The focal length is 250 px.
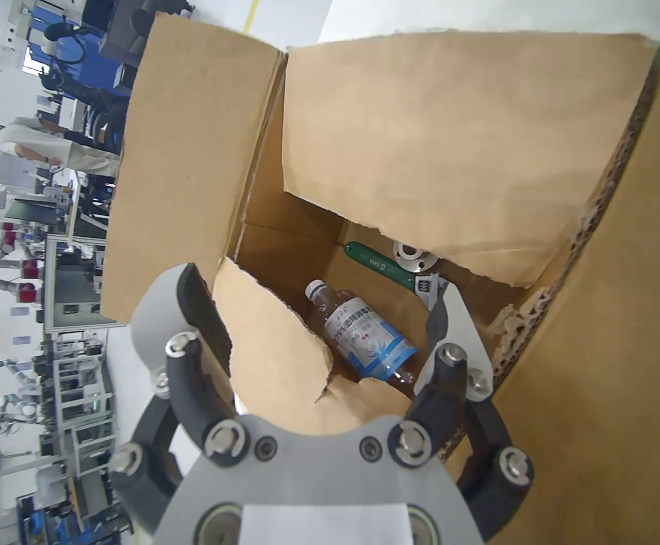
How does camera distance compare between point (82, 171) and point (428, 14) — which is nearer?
point (428, 14)

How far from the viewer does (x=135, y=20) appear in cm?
203.4

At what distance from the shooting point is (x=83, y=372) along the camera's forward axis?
12.019ft

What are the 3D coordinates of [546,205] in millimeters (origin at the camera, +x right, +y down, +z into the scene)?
(108, -33, 112)

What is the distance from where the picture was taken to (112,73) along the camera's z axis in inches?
100.38

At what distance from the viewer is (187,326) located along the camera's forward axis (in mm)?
86

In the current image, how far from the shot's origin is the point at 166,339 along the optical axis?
0.082 metres

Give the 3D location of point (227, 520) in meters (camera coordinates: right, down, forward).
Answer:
(-0.020, 0.052, 0.048)

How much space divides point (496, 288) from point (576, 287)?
14.6cm

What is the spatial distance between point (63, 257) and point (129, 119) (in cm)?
367.5

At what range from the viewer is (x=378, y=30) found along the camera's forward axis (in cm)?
32.3

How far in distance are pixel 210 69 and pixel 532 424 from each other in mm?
329

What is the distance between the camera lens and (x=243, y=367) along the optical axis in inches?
9.17

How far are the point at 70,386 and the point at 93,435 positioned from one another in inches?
32.62

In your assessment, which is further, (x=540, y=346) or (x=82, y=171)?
(x=82, y=171)

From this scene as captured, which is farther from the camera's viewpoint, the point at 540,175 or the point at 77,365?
the point at 77,365

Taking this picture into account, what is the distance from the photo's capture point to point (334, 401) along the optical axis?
0.165m

